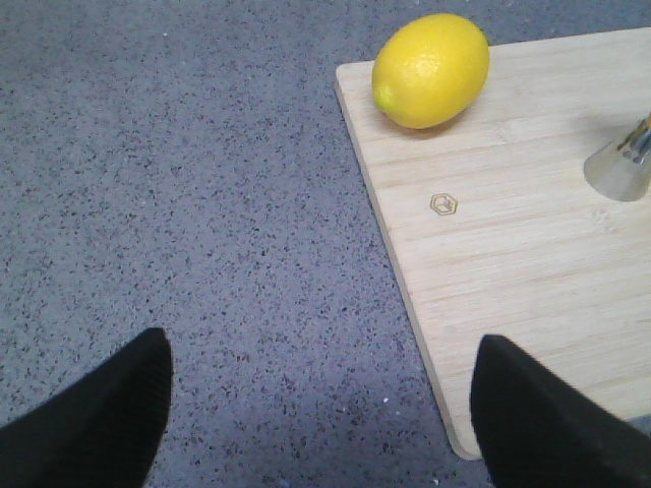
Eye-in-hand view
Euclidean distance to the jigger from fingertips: 10.8 inches
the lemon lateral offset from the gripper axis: 2.6 inches right
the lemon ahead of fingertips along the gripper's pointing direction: 8.4 inches
